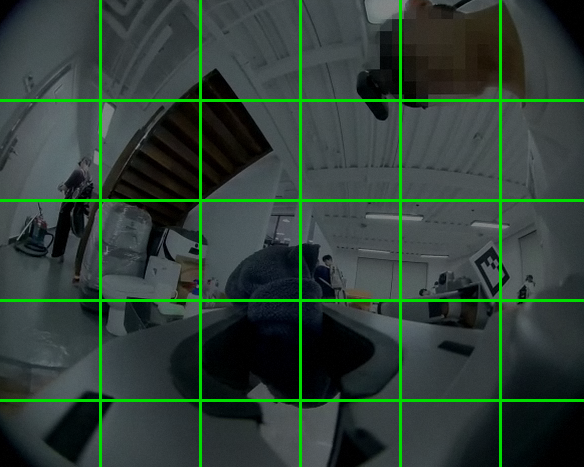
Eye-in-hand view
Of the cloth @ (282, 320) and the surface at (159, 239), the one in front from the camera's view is the cloth @ (282, 320).
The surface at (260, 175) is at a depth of 205 centimeters.
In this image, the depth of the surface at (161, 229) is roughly 154 centimeters.
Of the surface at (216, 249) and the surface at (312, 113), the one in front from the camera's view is the surface at (312, 113).
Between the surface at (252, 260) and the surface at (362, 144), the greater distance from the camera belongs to the surface at (362, 144).
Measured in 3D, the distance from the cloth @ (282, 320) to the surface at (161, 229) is 221 centimeters.
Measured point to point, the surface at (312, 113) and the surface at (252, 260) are 198 centimeters apart.
